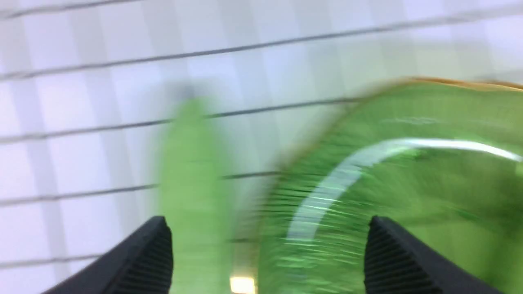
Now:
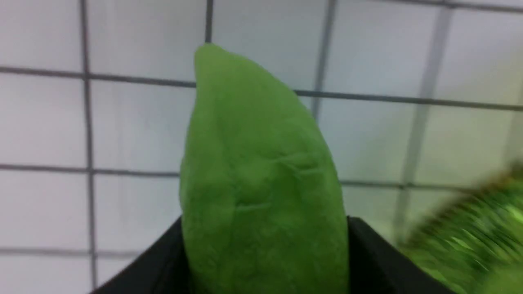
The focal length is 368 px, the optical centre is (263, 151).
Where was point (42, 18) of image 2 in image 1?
out of view
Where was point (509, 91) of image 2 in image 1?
[324, 90]
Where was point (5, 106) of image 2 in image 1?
out of view
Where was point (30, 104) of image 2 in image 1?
out of view
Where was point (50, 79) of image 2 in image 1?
out of view
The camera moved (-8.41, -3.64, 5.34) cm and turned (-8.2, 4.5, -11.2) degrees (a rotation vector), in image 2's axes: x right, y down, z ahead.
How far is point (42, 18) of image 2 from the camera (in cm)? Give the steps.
Match in image 1: out of view, so can't triangulate
Estimated depth ~ 14.9 cm
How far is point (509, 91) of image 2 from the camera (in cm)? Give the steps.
Match in image 1: (324, 90)
Lens distortion: small
Corrected for the turn = (324, 90) rotated by (8.2, -4.5, 11.2) degrees = (312, 46)
Parallax in x = 312 - 509 = -197 px
Pixels from centre = 312 - 263 = 49 px
Depth = (focal length * move right - pixels from centre * move ahead) / parallax = (368 * (-8.41) - 49 * 5.34) / (-197) = (-3094.88 - 261.66) / (-197) = -3356.54 / (-197) = 17.0 cm
